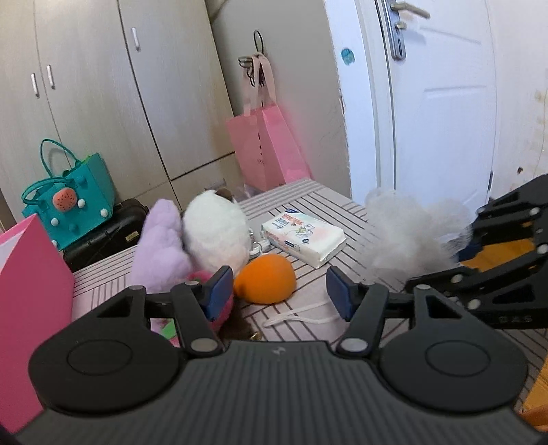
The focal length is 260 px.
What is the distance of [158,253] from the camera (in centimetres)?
14.8

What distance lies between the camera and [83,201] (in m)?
0.631

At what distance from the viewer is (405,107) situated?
21.55 inches

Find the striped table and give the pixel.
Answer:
[322, 202]

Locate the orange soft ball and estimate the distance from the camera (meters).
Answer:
(265,279), 0.192 meters

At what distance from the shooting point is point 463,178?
0.809m

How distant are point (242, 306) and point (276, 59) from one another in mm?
649

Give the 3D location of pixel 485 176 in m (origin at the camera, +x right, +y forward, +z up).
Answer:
(1.010, 0.919, 0.172)

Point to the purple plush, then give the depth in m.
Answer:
(159, 245), 0.155 m

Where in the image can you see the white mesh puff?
(411, 236)

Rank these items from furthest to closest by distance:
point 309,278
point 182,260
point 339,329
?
point 309,278 > point 339,329 > point 182,260

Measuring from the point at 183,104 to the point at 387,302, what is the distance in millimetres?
1015

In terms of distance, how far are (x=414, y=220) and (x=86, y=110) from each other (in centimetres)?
101.4

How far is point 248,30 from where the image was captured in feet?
2.213

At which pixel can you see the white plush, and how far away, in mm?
(216, 233), 214 mm

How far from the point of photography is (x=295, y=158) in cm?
68.7

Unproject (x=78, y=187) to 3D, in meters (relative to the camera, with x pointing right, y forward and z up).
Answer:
(-0.608, 0.611, 0.075)

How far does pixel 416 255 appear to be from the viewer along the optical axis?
150 millimetres

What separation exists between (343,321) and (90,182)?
0.792 metres

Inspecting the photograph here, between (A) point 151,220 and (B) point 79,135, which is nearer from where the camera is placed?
(A) point 151,220

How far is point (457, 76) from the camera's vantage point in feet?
1.946

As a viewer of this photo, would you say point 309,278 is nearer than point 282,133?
Yes

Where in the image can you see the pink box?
(31, 298)
